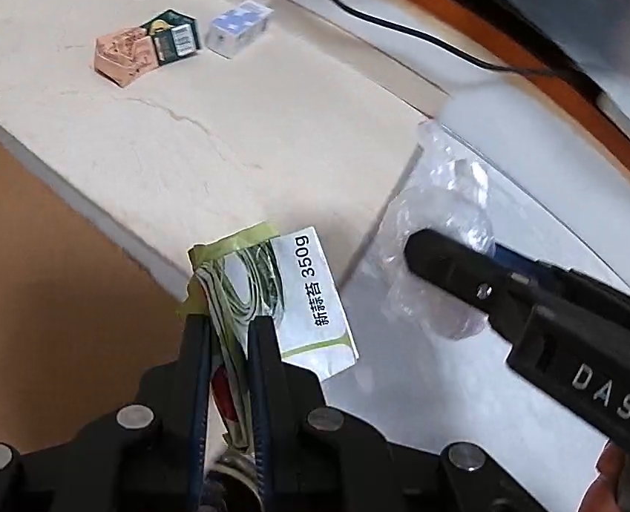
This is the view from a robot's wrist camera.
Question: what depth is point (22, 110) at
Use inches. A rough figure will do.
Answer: 13 inches

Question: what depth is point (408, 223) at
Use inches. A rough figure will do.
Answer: 6 inches

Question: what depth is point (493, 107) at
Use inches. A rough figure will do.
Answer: 18 inches

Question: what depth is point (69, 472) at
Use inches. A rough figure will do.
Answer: 2 inches

